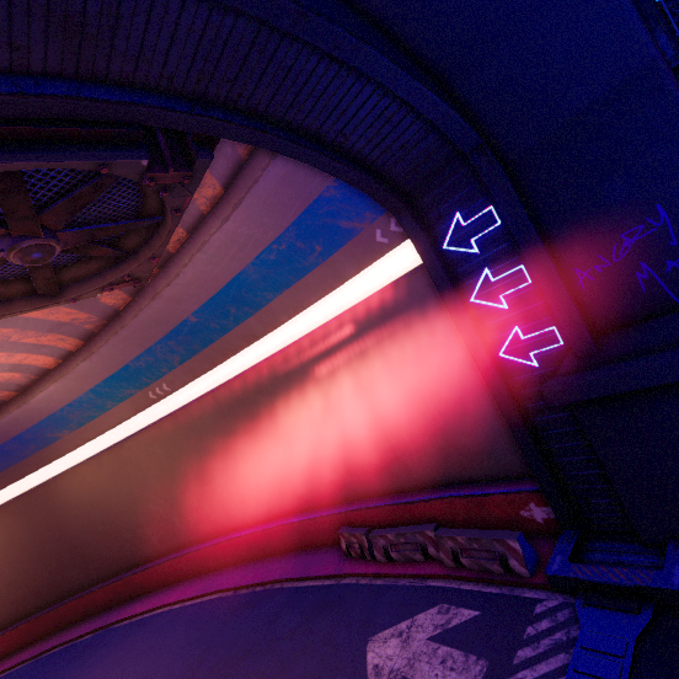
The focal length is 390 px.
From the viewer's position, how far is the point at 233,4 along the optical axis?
4.97m

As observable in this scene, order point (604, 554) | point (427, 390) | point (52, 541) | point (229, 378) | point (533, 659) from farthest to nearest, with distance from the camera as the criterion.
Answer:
1. point (52, 541)
2. point (229, 378)
3. point (427, 390)
4. point (604, 554)
5. point (533, 659)

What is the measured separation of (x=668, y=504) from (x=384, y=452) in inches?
297

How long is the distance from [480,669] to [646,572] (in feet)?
12.0

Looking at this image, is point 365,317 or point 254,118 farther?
point 365,317

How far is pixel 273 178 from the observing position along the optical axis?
29.6 feet

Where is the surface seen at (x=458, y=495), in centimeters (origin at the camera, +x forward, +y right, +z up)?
(1146, 348, -457)

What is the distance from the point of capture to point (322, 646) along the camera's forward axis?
10282mm

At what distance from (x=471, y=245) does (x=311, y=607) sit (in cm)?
1168

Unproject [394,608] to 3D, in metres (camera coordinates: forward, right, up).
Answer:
(10.35, 1.46, -7.17)

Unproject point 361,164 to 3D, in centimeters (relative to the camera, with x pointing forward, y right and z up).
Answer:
(867, 47, 381)

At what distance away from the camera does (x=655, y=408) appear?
724 cm

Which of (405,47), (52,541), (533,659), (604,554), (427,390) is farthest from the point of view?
(52,541)

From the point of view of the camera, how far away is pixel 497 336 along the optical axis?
9.20 meters

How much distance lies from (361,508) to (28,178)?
1288 centimetres

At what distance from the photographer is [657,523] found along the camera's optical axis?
25.7 feet

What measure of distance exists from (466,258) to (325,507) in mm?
11358

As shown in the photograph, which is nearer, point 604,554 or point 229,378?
point 604,554

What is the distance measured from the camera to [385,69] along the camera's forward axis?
21.3 ft

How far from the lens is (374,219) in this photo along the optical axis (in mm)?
10218

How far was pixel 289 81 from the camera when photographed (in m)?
6.67

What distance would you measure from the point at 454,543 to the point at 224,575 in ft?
39.6

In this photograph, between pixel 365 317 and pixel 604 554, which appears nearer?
pixel 604 554
